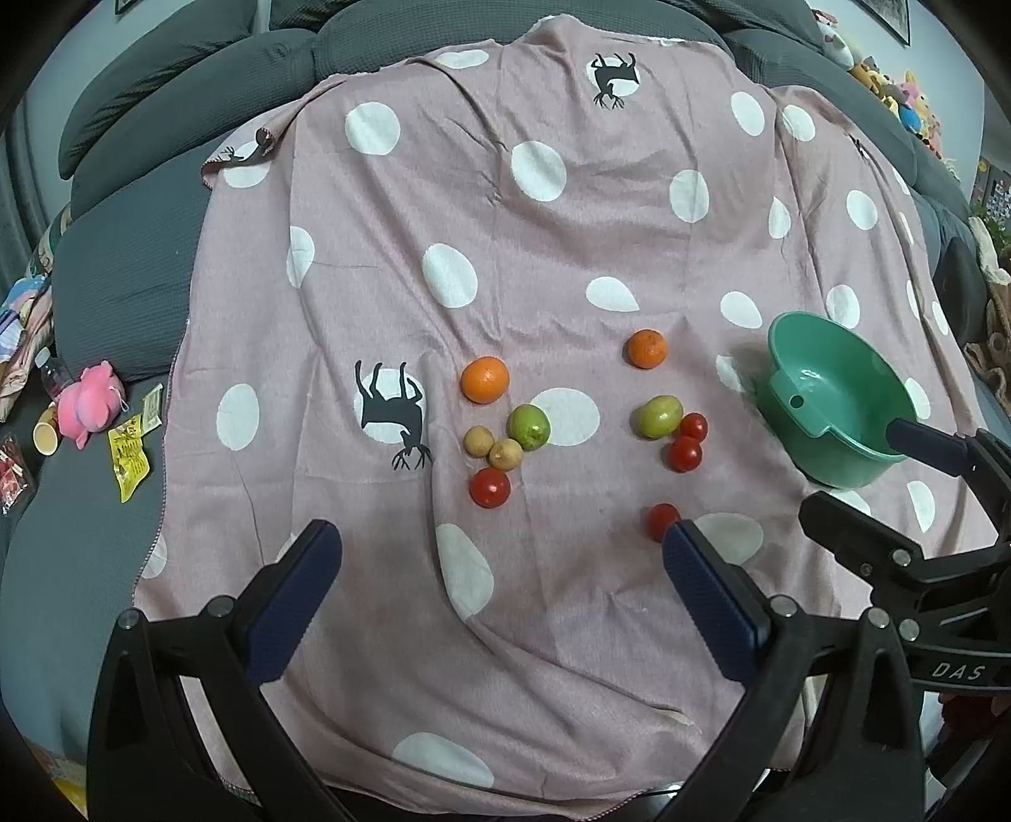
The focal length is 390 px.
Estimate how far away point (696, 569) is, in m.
0.09
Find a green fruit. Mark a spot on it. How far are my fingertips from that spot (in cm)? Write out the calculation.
Where the fingertips would meet: pixel (505, 514), depth ≈ 13.1 cm
Green fruit: pixel (528, 423), depth ≈ 31.2 cm
Ahead = object depth − fingertip depth = 31.2 − 13.1 = 18.1 cm
Right of the fingertips ≈ 1.8 cm
Down from the fingertips ≈ -2.7 cm
Straight-line distance = √(ahead² + right² + down²) = √(18.1² + 1.8² + (-2.7)²) = 18.4 cm
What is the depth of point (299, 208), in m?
0.32
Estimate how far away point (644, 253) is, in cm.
42.6
